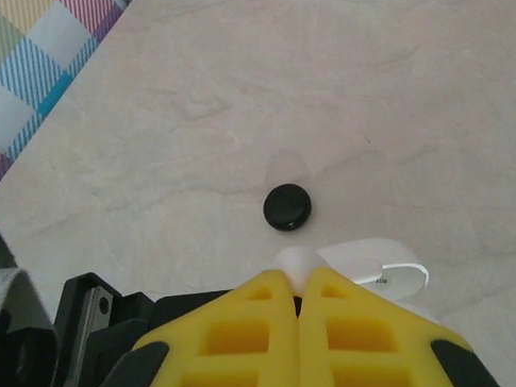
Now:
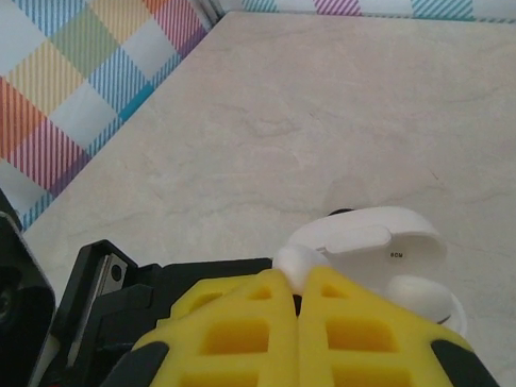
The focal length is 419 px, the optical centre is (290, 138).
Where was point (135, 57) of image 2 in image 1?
[45, 46]
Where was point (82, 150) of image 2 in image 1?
[0, 154]
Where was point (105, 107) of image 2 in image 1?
[20, 105]
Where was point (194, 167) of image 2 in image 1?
[127, 159]
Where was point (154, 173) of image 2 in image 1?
[85, 170]
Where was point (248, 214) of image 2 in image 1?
[190, 200]
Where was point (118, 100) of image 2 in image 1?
[33, 95]
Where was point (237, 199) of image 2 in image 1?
[177, 186]
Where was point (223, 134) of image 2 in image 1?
[154, 120]
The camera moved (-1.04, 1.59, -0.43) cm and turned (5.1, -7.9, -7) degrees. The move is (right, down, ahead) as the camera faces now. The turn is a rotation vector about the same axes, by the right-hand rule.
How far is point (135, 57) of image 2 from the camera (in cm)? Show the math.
In image 1: (45, 46)
Lens distortion: small
Without the rotation = (45, 46) rotated by (-5.1, 7.9, 7) degrees = (130, 66)
Parallax in y = 66 - 57 = 9 px, too small to triangulate
Depth ≈ 76.6 cm
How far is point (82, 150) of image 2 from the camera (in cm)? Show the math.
In image 1: (0, 154)
Lens distortion: small
Without the rotation = (0, 154) rotated by (-5.1, 7.9, 7) degrees = (76, 159)
Parallax in y = 159 - 150 = 9 px, too small to triangulate
Depth ≈ 71.8 cm
